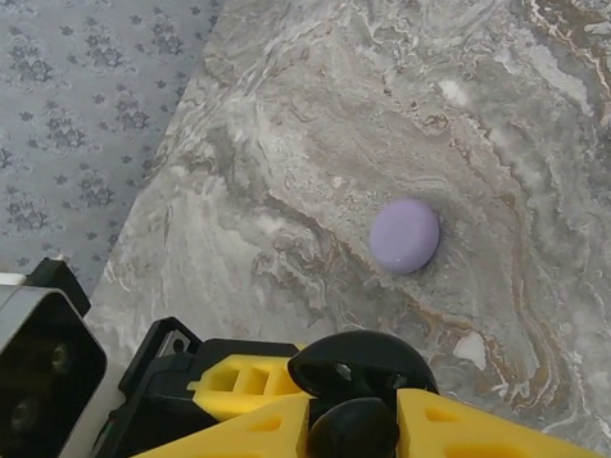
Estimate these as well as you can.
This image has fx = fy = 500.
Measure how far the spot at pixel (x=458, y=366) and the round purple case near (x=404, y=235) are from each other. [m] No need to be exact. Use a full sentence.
The straight-line distance between the spot at pixel (x=458, y=366) and the round purple case near (x=404, y=235) is 0.09 m.
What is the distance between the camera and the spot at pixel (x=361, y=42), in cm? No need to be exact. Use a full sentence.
The z-distance from the camera to the spot at pixel (x=361, y=42) is 44 cm.
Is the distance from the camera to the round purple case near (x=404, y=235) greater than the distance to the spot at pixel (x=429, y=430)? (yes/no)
Yes.
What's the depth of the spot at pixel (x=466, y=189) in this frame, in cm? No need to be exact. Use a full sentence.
From where the picture was taken, the spot at pixel (x=466, y=189) is about 31 cm away.
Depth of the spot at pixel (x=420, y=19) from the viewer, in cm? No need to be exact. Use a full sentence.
Measured from the camera, the spot at pixel (x=420, y=19) is 40 cm away.
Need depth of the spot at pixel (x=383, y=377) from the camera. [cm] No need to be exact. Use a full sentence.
The camera is separated from the spot at pixel (x=383, y=377) by 14 cm.
